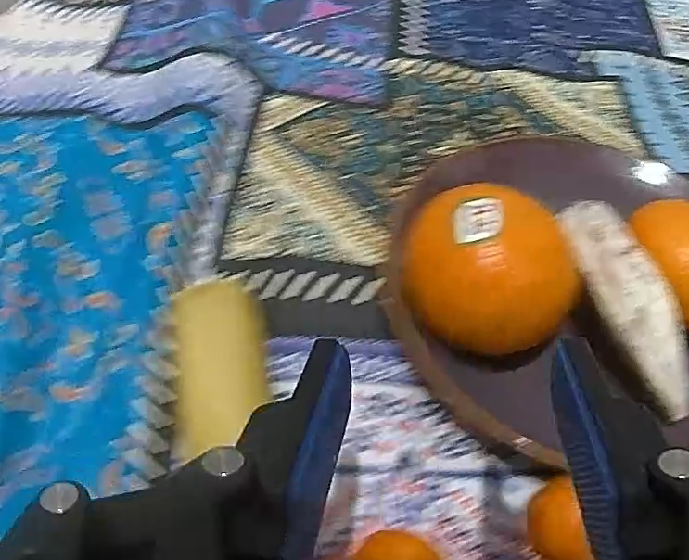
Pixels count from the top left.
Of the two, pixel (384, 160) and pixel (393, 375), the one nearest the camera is pixel (393, 375).
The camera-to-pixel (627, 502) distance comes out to 69 mm.
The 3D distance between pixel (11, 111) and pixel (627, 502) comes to 353 mm.
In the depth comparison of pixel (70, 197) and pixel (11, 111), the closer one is pixel (70, 197).
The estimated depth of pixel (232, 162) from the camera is 285 mm.
